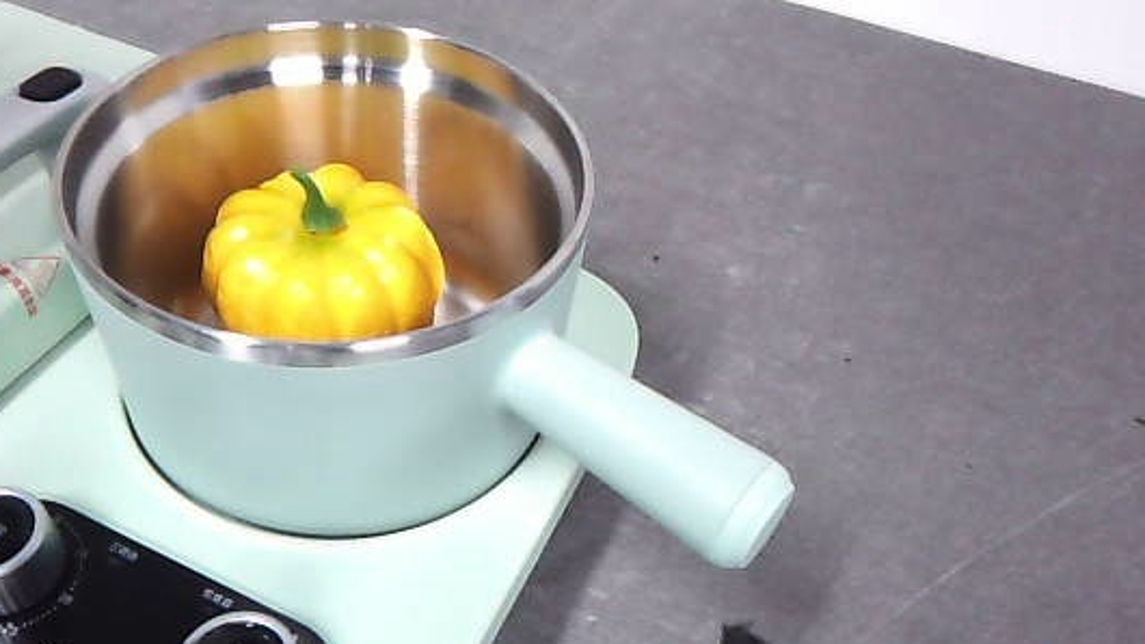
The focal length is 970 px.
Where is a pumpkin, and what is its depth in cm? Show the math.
Position in the image: (320, 258)
Edges: (201, 274), (434, 237)
Size in the image = sqrt((434 - 201)^2 + (274 - 237)^2) = 236 px
Actual size: about 7.9 cm
Depth = focal length * actual size / size in the image = 970 * 7.9 / 236 = 32.5 cm
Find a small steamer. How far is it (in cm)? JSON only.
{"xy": [342, 407], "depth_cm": 25.9}
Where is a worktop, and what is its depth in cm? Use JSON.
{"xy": [973, 303], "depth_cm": 47.6}
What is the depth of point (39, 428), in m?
0.33
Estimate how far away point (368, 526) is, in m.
0.30
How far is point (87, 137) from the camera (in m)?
0.29
